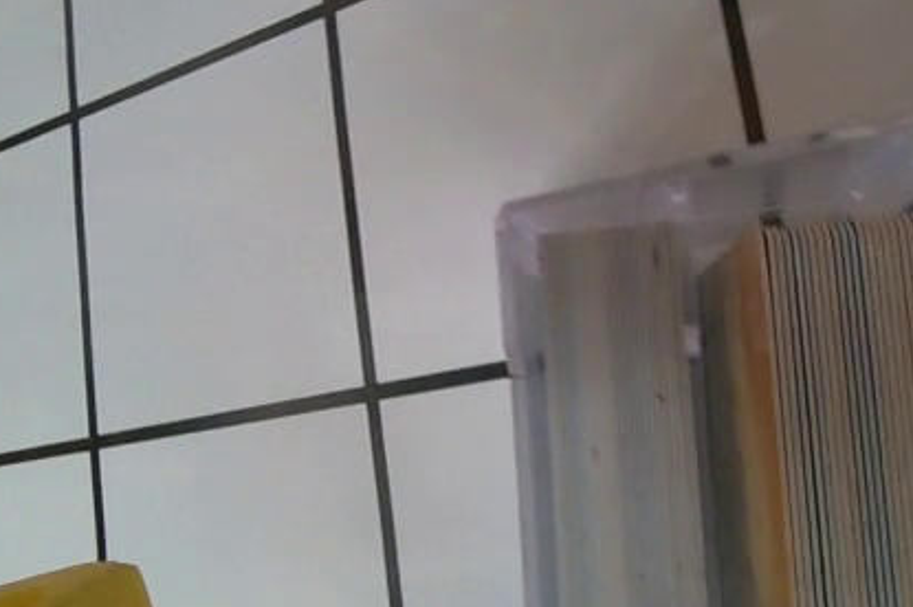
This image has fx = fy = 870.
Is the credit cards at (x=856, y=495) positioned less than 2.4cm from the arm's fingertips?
No.
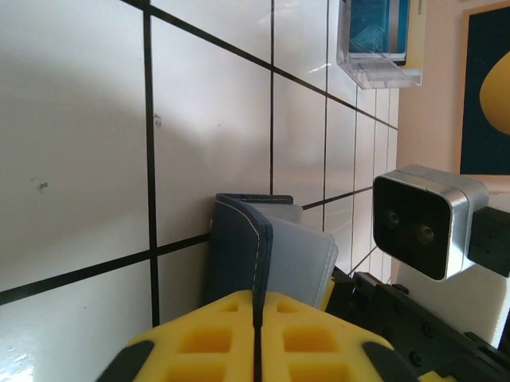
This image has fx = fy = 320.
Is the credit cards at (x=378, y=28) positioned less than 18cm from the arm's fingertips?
No.
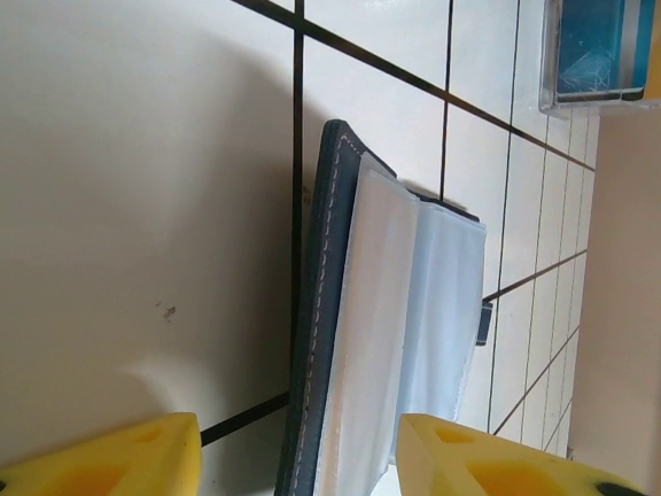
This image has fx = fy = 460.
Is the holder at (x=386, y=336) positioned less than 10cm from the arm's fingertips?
Yes.
